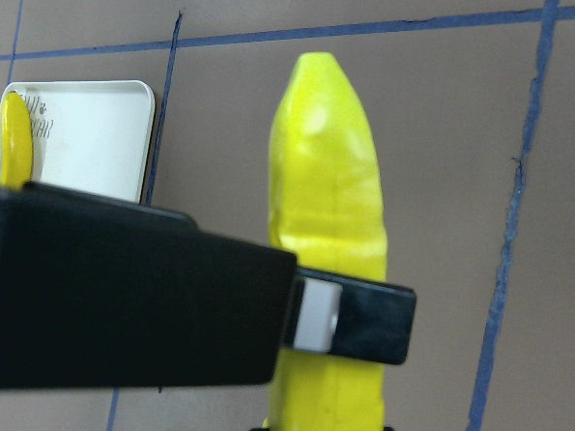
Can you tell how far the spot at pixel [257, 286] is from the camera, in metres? approximately 0.102 m
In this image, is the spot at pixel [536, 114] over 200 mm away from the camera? yes
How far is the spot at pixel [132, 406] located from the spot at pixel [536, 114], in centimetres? approximately 52.2 cm
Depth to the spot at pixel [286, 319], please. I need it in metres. approximately 0.113 m
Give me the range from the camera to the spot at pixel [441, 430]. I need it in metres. approximately 0.351 m
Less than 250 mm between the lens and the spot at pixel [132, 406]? no
